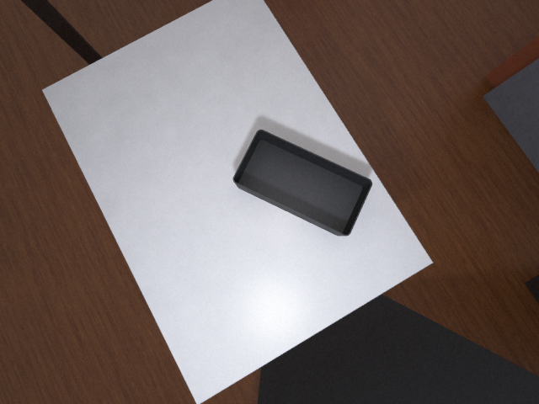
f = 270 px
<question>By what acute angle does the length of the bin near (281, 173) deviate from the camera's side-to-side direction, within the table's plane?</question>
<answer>26°</answer>
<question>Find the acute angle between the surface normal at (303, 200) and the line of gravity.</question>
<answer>0°</answer>
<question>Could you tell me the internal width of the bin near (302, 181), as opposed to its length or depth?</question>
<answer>12.2 cm</answer>
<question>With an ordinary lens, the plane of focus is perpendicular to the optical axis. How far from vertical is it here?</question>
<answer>82°</answer>
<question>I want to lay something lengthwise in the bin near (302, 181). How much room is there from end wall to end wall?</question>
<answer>25.7 cm</answer>
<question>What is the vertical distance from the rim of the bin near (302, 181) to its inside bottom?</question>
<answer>5.6 cm</answer>
